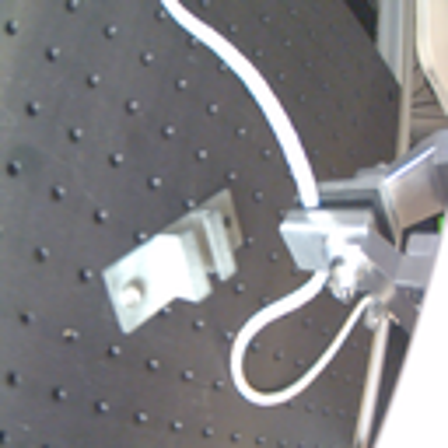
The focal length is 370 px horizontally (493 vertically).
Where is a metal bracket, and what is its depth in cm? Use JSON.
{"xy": [176, 260], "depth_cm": 19.3}
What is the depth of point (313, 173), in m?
0.291
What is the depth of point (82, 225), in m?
0.183
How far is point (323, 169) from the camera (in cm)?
29.9
